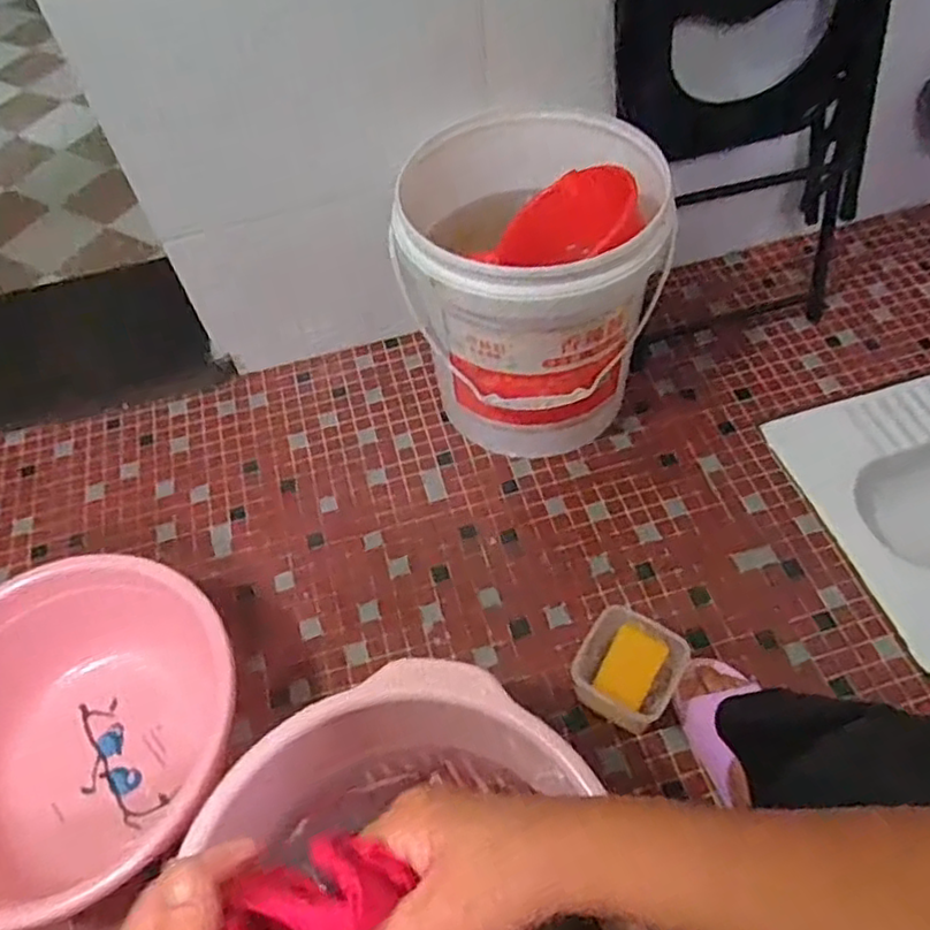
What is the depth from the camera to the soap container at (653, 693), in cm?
81.3
